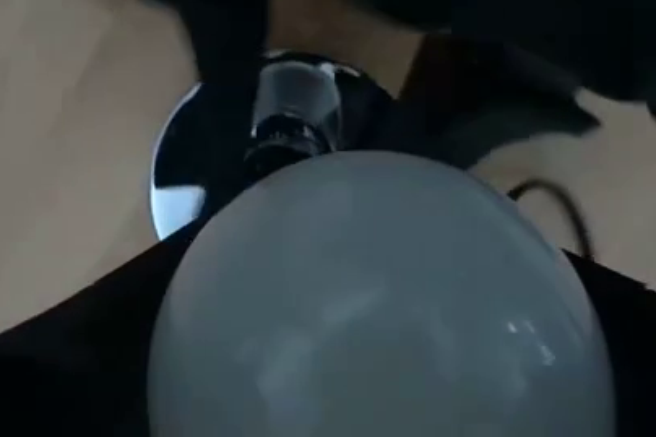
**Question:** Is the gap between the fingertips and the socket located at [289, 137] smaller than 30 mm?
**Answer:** No

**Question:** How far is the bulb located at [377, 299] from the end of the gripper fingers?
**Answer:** Around 46 mm

